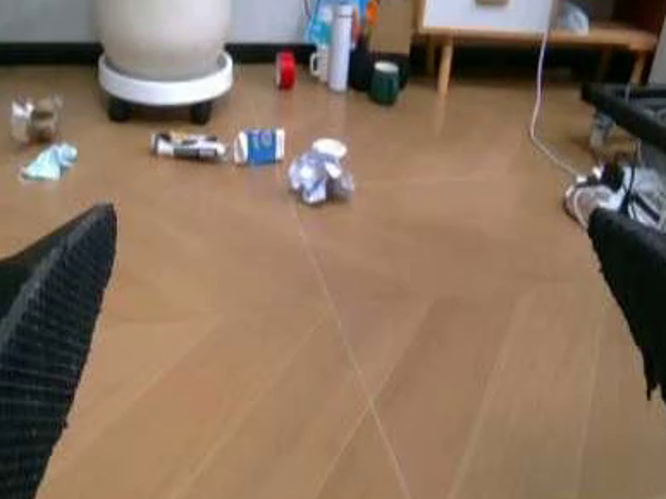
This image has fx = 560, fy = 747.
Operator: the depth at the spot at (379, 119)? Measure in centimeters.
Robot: Somewhere near 172.5 cm.
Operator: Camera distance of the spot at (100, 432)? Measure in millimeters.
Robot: About 731 mm.
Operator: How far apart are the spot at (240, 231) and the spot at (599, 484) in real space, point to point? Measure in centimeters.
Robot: It's about 71.7 cm.
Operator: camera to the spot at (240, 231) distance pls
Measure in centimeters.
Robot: I'd say 115.0 cm.
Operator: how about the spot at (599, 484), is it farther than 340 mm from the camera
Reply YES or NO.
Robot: YES
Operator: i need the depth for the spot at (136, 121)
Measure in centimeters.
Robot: About 151.5 cm.
